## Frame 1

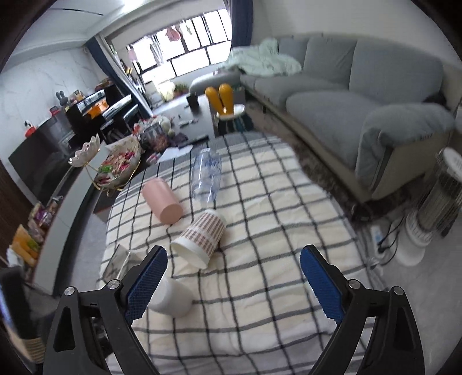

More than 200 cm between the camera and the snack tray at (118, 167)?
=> nope
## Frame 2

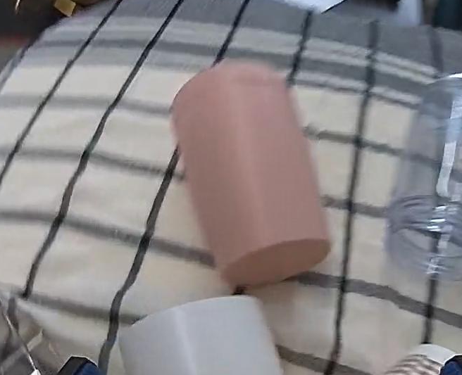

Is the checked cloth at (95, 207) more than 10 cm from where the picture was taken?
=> yep
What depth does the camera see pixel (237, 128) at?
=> 21.2 cm
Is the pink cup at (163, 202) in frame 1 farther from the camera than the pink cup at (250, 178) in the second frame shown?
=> yep
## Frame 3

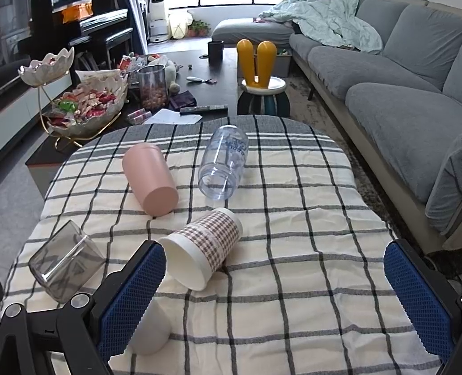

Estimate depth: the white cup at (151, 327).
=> 24.7 cm
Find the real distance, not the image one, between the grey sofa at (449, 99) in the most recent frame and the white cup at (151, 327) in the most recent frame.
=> 141.6 cm
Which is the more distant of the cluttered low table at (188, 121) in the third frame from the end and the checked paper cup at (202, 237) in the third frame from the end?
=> the cluttered low table
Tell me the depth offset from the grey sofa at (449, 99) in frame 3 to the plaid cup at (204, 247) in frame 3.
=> -66.4 cm
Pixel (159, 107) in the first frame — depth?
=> 342.1 cm
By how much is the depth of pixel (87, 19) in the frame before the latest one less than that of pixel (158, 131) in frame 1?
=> 42.1 cm
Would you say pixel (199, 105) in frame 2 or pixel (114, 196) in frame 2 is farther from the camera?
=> pixel (114, 196) in frame 2
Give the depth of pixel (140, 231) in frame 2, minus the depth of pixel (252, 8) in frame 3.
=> -371.4 cm
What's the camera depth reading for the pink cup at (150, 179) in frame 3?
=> 37.9 cm
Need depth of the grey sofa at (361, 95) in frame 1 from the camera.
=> 81.7 cm
